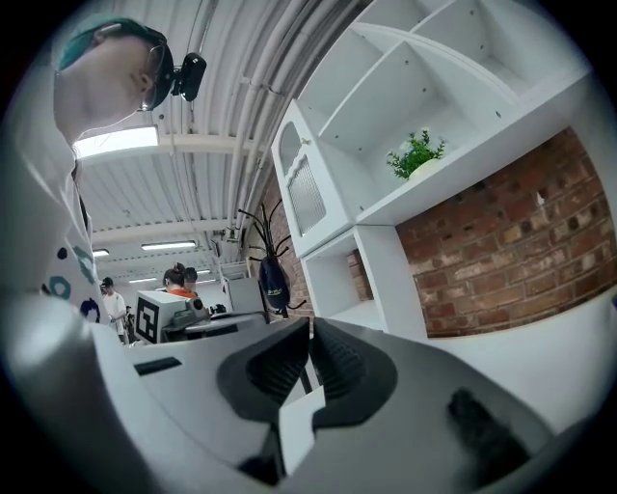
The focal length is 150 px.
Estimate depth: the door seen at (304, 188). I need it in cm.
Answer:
50.0cm.
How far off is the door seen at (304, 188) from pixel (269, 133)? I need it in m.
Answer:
1.208m.
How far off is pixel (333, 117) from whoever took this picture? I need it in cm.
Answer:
35.6cm.
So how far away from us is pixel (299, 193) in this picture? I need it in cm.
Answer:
53.3cm.
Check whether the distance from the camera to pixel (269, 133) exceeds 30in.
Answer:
Yes.
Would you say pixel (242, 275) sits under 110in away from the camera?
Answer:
No.
